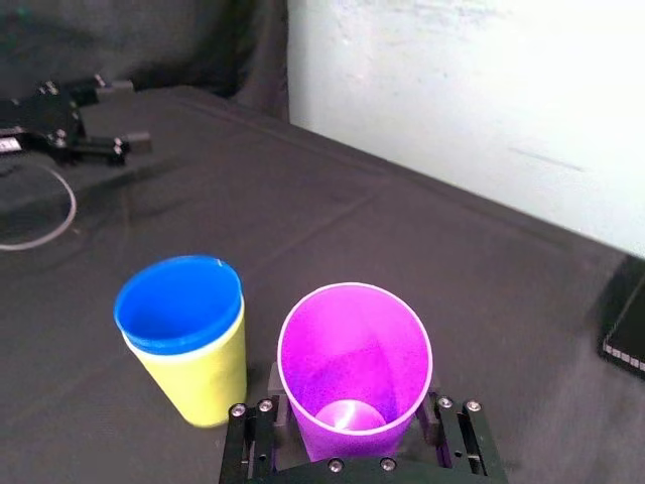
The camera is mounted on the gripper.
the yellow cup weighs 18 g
[request] What's the length of the vector from pixel (494,219) to the purple cup located at (356,363)? (Unit: centimetres) Digits only.
[reply] 29.2
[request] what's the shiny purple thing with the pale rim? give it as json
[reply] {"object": "cup"}
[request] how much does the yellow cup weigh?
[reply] 18 g
[request] Camera distance of the purple cup located at (356,363)? (Unit: centimetres) Digits only.
[reply] 19.6
[request] Given 28 centimetres, is pixel (260,455) nearer the camera than that?
[reply] Yep
[request] How much farther off is pixel (73,52) than pixel (148,378)? (Unit: centimetres) Digits only.
[reply] 40.2
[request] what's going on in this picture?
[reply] a robot gripper is at a purple cup on a dark cloth-covered table, next to a blue cup stacked in a yellow one, with another black robotic arm in the background.
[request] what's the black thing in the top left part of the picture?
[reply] another robot arm's gripper
